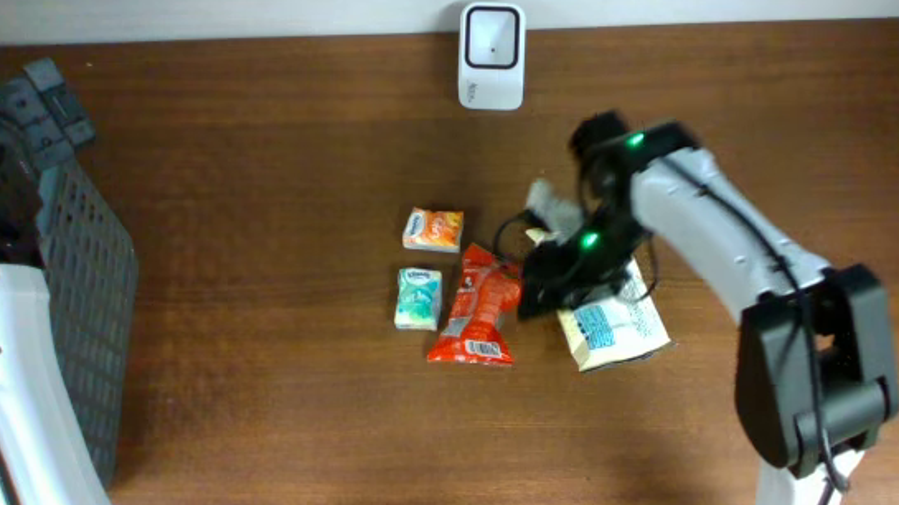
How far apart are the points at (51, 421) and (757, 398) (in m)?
0.429
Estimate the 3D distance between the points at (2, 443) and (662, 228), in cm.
47.4
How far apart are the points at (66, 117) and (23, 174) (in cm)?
16.3
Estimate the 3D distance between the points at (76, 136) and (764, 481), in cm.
60.6
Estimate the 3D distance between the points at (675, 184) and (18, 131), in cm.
47.2
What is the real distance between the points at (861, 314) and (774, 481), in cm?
17.1
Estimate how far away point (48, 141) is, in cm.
55.1
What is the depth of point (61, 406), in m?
0.408
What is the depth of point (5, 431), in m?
0.375
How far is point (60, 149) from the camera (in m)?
0.557
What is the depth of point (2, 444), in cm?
37.4
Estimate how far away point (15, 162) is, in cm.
42.3
